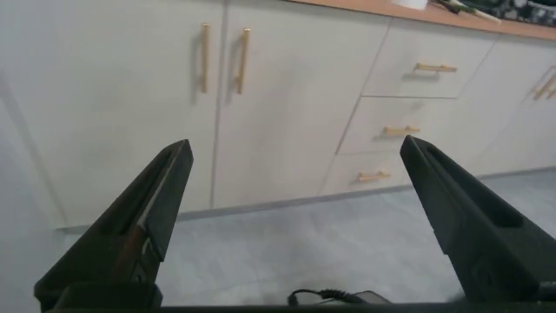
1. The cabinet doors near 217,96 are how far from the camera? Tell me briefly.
About 67.6 centimetres.
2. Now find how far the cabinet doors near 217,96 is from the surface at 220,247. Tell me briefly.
Approximately 53.7 centimetres.
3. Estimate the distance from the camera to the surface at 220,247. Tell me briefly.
The depth is 95.8 centimetres.
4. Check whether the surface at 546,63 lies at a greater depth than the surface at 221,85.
yes
